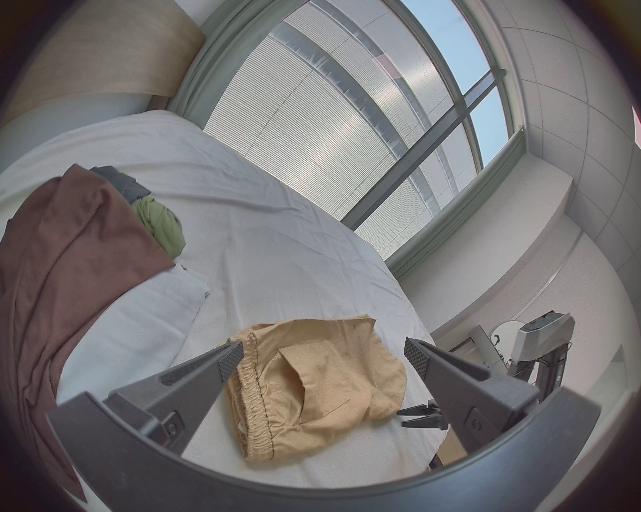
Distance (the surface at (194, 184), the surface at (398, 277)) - 2.154 meters
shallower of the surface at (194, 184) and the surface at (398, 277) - The surface at (194, 184)
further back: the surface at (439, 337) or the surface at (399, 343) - The surface at (439, 337)
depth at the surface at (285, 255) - 0.492 meters
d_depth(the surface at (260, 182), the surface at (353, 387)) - 0.501 meters
